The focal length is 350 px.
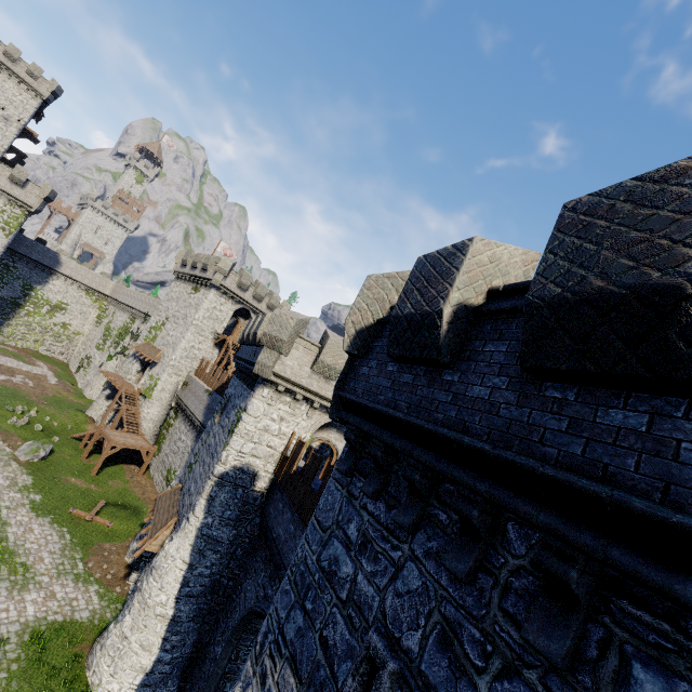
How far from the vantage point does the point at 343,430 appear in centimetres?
1898

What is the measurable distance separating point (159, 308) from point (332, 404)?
141ft

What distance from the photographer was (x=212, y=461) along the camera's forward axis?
1711 centimetres

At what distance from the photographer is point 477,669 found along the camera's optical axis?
3141 mm

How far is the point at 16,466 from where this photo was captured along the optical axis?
25.7 meters

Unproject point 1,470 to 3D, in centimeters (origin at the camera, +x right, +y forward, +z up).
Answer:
(-2432, 2444, -882)

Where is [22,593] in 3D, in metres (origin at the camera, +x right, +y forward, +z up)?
(-15.30, 16.34, -11.67)

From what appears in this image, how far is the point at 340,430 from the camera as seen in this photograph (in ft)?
62.0

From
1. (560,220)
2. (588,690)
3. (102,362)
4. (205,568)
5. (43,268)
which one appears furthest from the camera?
(43,268)

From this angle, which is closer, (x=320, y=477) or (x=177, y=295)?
(x=320, y=477)

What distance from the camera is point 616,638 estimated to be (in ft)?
8.18

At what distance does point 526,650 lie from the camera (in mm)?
2908

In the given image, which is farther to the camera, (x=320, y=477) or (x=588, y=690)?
(x=320, y=477)

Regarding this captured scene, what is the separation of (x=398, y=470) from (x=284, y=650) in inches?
137

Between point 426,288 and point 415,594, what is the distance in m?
3.94

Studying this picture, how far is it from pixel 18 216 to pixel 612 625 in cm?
6362

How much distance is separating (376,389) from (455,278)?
2.36 metres

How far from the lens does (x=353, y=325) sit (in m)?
7.33

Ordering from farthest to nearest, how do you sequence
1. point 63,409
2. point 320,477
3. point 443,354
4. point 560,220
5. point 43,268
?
point 43,268 → point 63,409 → point 320,477 → point 443,354 → point 560,220

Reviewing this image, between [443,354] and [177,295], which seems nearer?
[443,354]

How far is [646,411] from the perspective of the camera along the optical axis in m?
2.57

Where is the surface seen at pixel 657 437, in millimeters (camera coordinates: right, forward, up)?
(2203, 2443, -645)

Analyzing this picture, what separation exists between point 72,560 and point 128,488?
10.5m
